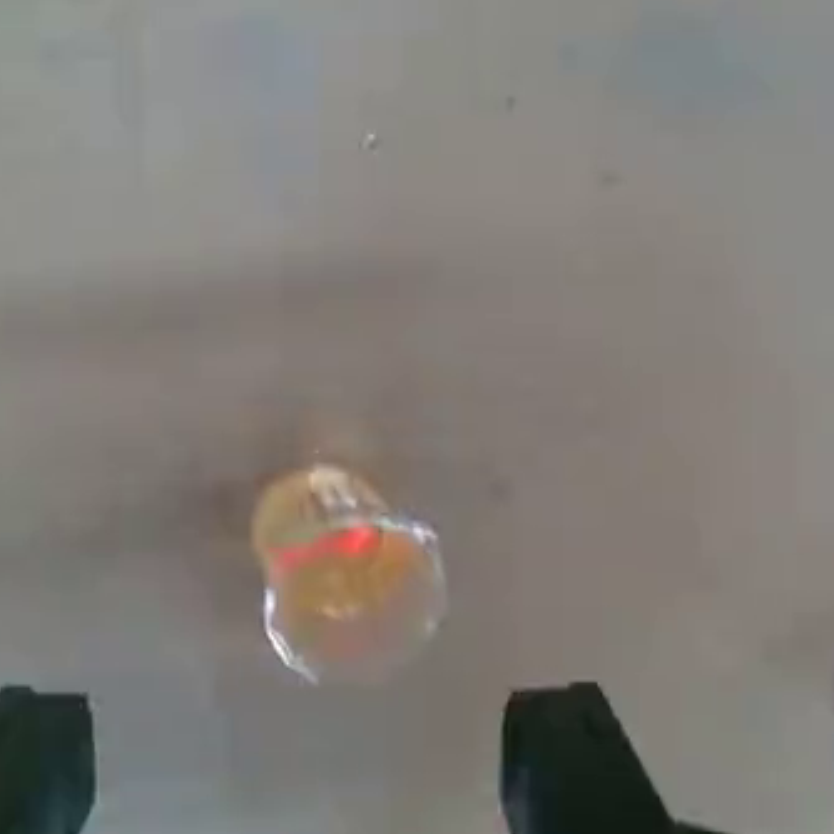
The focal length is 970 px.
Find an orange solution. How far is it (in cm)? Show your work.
Location: (347, 576)
Opposite edges: (332, 463), (368, 679)
Apparent span = √((368 - 332)² + (679 - 463)²) = 219 px
True span ≈ 10.6 cm
Depth = focal length × true span / apparent span = 970 × 10.6 / 219 = 46.9 cm
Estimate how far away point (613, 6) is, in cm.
46.9
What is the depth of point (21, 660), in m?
0.49
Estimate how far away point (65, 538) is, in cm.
47.6
